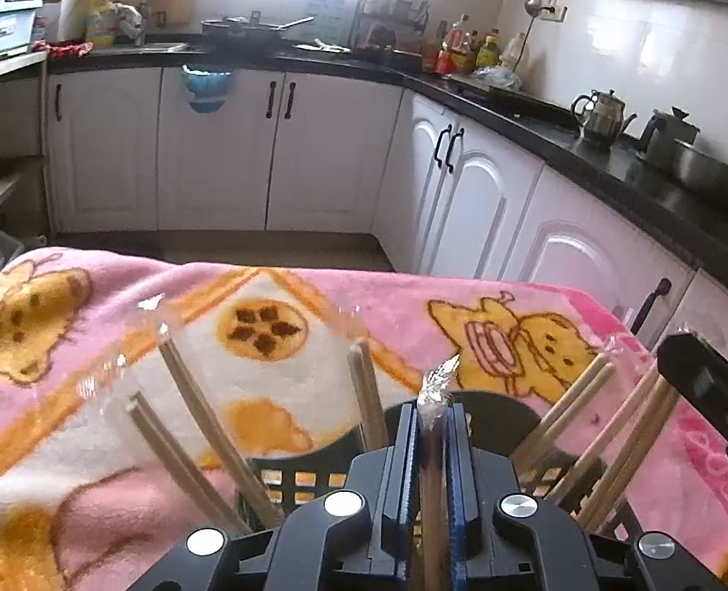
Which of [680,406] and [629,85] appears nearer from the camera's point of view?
[680,406]

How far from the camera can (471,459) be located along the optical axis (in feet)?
0.295

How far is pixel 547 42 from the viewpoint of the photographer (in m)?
1.476

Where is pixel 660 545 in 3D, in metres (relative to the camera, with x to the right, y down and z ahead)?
(0.049, 0.043, 0.054)

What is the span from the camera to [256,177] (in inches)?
58.45

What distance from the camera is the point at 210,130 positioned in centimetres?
133.7

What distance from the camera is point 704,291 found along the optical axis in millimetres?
447

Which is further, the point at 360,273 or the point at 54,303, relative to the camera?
the point at 360,273

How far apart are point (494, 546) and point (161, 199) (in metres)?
1.602

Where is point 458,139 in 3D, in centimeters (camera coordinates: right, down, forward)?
(23.6, -40.8, 108.5)

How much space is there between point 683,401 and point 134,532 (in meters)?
0.563

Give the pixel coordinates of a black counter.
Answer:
(649, 173)

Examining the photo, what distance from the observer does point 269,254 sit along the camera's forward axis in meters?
1.556

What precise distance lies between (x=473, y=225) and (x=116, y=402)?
2.918 feet

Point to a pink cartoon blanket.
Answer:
(38, 431)

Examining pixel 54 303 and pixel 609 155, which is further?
pixel 609 155

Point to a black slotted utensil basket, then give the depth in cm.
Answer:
[304, 475], 17.7 cm

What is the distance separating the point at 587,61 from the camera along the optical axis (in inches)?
50.26

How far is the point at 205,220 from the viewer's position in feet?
5.011

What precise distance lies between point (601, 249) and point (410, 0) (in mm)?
1629
